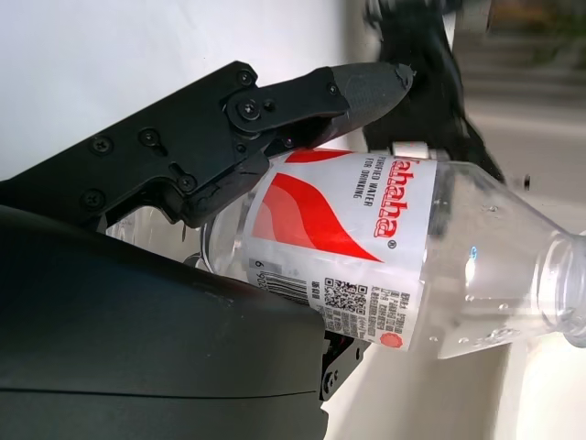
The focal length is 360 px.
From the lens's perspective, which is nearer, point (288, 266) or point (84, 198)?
point (84, 198)

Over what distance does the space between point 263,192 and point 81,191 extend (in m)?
0.04

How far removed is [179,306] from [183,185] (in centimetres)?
2.8

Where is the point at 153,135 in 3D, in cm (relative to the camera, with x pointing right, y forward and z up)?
(-3.1, 7.5, 1.8)

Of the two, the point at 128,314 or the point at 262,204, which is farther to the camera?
the point at 262,204

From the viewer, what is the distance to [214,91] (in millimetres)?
82

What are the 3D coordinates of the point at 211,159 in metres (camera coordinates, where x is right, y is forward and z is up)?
(-0.020, 0.080, 0.014)

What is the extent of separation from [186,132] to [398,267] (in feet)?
0.19

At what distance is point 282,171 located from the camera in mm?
101

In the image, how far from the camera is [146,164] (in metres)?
0.07

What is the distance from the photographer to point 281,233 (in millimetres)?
95

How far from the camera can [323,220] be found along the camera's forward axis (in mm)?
92

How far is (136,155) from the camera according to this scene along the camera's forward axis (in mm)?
72

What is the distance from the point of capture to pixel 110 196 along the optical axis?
6.9 cm

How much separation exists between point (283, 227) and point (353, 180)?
0.074 feet

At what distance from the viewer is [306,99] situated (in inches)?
3.56
